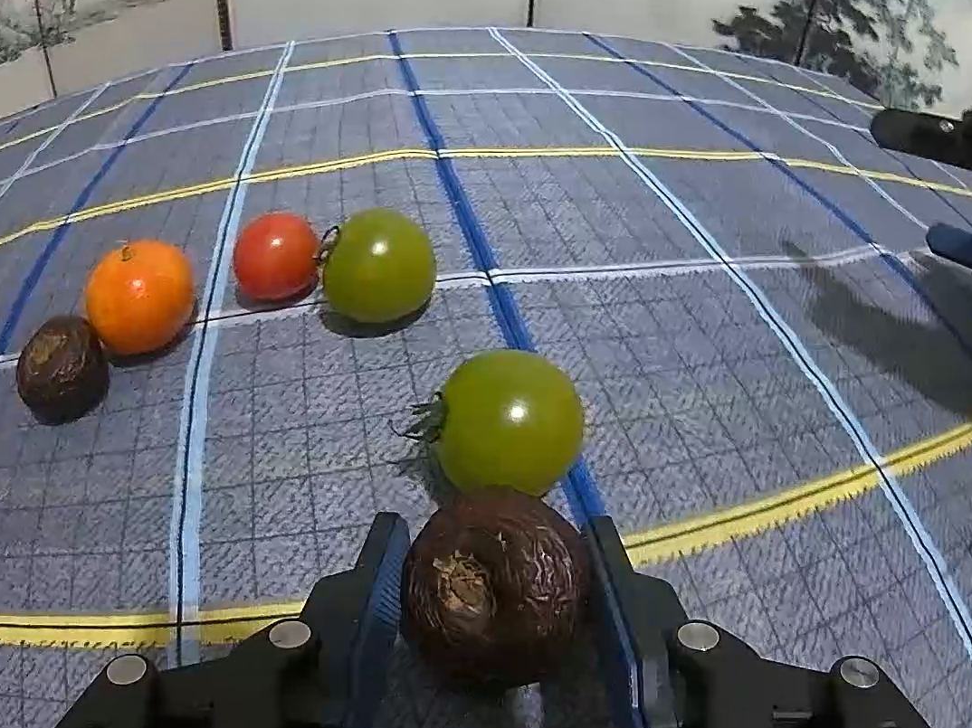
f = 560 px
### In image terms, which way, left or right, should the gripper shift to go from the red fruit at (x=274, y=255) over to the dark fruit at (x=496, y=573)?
right

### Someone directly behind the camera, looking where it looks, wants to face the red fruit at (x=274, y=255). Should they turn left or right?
left

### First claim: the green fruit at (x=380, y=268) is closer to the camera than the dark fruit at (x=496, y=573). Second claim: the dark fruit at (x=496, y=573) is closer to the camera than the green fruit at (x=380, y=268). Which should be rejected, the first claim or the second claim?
the first claim

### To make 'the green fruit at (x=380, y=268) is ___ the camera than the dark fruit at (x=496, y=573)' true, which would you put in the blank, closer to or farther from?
farther from

